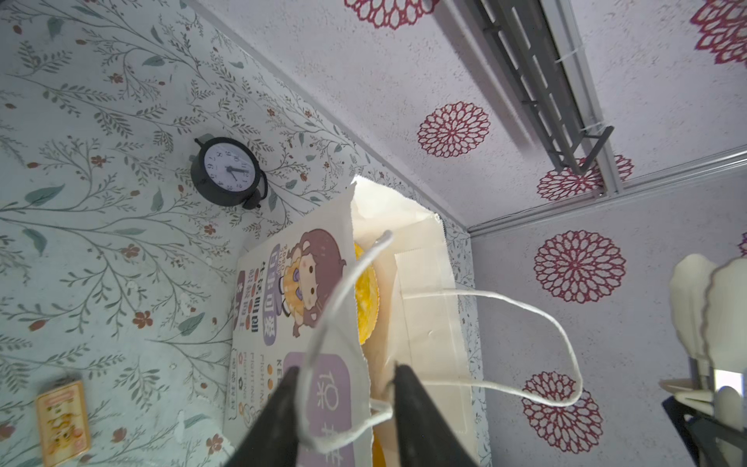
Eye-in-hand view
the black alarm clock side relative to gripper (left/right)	left
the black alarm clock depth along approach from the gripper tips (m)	0.314
